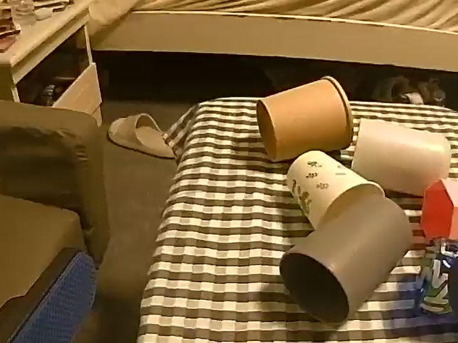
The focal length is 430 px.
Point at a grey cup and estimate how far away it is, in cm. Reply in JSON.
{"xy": [342, 262], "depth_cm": 29.7}
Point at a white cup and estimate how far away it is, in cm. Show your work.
Pixel: (404, 158)
Endpoints: (395, 190), (408, 127)
Size in pixels = √((408 - 395)² + (190 - 127)²) = 64 px
Real size ≈ 6.7 cm
Depth = focal length × real size / size in pixels = 430 × 6.7 / 64 = 45.0 cm
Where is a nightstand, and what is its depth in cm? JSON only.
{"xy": [51, 38], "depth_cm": 101.3}
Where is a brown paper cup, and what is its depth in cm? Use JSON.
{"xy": [311, 117], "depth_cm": 46.0}
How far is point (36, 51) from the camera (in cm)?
94.5
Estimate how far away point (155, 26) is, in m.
1.325
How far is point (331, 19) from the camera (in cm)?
129.4
